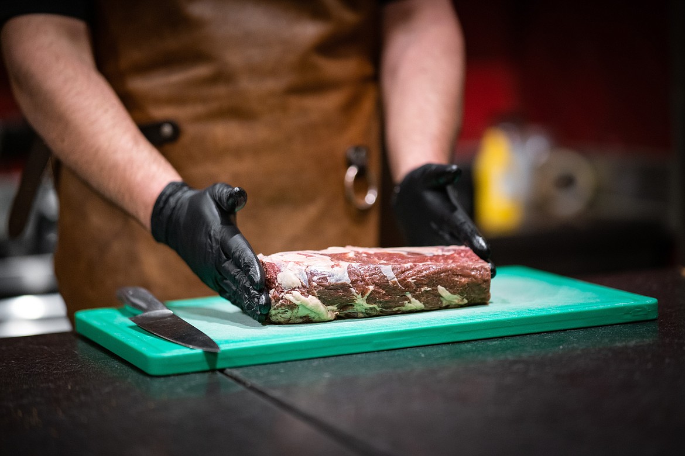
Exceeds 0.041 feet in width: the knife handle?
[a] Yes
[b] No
[a]
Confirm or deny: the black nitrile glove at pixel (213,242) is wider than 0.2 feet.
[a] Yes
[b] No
[a]
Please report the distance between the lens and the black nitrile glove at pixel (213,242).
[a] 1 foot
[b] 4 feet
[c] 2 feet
[b]
